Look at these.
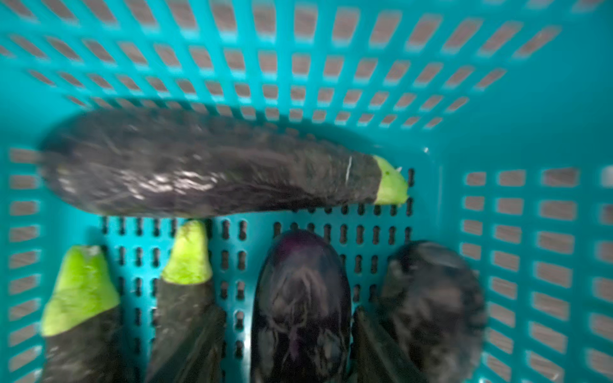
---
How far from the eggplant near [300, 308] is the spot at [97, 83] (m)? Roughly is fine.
0.11 m
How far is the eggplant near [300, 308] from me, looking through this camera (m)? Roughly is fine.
0.08 m
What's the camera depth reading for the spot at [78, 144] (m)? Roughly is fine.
0.07 m
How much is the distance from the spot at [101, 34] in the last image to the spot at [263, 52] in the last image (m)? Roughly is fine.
0.05 m
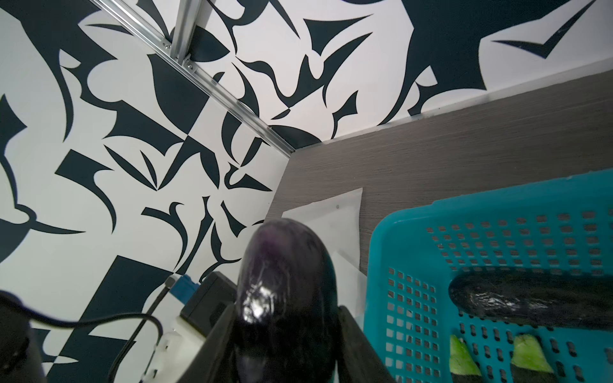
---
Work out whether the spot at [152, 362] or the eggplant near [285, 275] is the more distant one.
The spot at [152, 362]
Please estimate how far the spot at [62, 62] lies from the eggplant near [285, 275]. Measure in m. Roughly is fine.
0.68 m
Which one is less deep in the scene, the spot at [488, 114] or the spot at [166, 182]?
The spot at [488, 114]
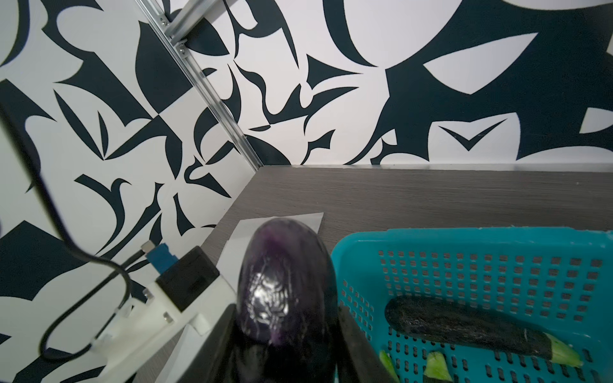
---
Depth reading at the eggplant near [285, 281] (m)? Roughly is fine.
0.07 m
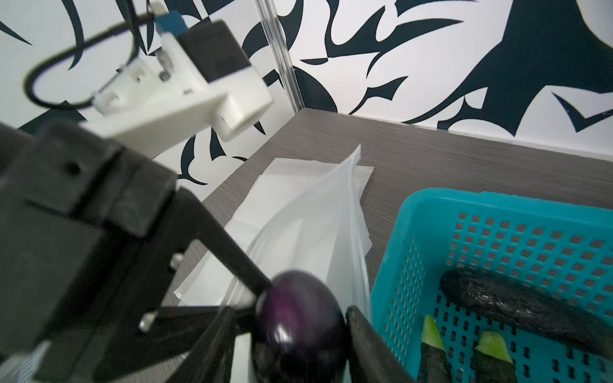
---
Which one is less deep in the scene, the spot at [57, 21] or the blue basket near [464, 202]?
The blue basket near [464, 202]
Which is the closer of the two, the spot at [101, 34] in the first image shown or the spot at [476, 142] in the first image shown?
The spot at [101, 34] in the first image shown
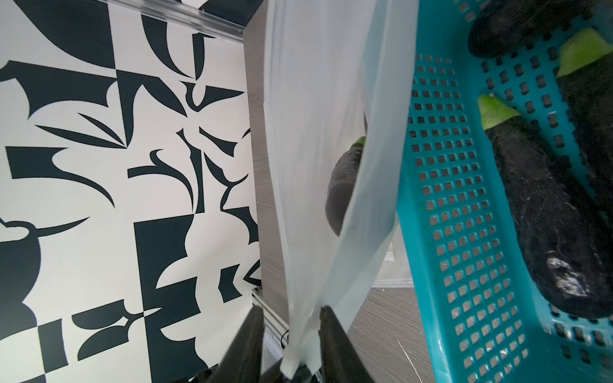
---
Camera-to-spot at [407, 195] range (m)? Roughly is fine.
0.16 m
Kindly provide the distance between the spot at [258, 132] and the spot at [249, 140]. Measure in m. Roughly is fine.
0.12 m
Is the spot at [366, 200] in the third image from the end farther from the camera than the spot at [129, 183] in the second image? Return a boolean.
False
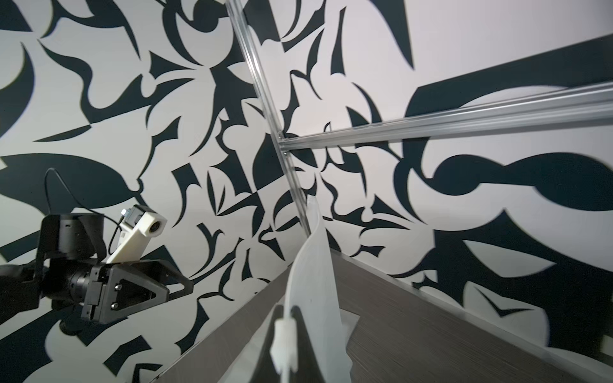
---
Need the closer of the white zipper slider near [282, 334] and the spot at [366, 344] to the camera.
The white zipper slider near [282, 334]
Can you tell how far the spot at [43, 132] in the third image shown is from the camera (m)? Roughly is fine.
0.41 m
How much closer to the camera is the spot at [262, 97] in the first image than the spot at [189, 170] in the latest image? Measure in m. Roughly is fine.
0.56 m
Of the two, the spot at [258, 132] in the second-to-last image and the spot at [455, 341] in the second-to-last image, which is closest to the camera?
The spot at [455, 341] in the second-to-last image
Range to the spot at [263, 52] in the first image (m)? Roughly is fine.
0.06 m
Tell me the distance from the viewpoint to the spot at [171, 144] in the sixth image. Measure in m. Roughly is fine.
0.61 m
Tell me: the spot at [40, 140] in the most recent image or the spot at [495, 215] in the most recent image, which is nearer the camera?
The spot at [495, 215] in the most recent image
